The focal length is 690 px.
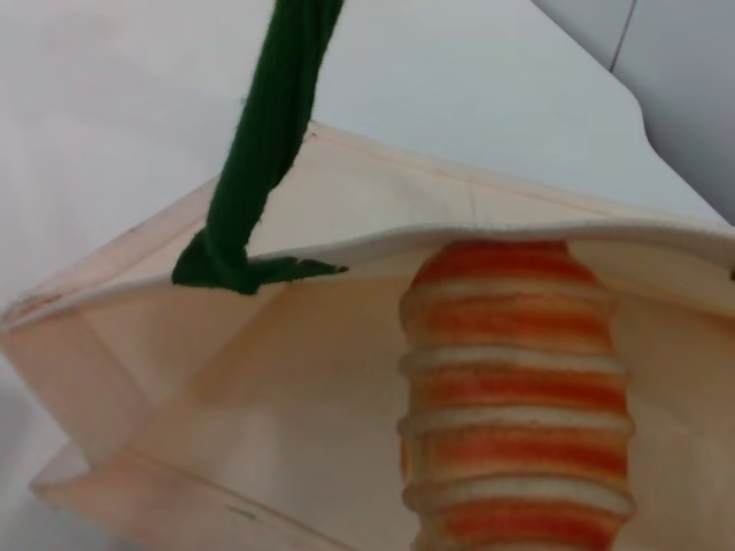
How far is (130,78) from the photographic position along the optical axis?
1.616ft

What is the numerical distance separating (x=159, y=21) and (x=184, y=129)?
0.130m

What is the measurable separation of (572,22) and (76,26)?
1.229ft

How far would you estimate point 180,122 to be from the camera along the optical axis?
46.4cm

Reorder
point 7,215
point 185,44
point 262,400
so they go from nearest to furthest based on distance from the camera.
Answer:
point 262,400, point 7,215, point 185,44

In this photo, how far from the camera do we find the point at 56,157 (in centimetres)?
44.3

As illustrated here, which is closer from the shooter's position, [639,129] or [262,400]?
[262,400]

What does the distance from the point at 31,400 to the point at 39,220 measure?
0.398ft

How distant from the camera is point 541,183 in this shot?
0.429 meters

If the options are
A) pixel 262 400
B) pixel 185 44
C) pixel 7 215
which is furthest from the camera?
pixel 185 44

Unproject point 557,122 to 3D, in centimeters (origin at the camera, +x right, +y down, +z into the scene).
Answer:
(12.1, -10.3, 46.5)

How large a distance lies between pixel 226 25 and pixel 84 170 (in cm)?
17.2

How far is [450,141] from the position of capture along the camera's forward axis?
45.4cm

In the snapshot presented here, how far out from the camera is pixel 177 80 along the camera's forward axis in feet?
1.612

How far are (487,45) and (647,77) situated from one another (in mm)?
115

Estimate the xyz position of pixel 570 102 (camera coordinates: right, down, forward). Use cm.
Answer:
(13.3, -11.9, 47.7)

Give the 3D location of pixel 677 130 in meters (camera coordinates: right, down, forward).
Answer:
(0.203, -0.099, 0.472)

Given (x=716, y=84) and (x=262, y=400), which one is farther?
(x=716, y=84)

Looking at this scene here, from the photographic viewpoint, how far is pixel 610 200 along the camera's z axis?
42.0cm

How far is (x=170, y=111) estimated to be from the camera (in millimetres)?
471

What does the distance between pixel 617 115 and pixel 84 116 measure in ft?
1.168

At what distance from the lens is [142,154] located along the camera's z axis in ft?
1.462

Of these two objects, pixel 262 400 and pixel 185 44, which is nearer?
pixel 262 400
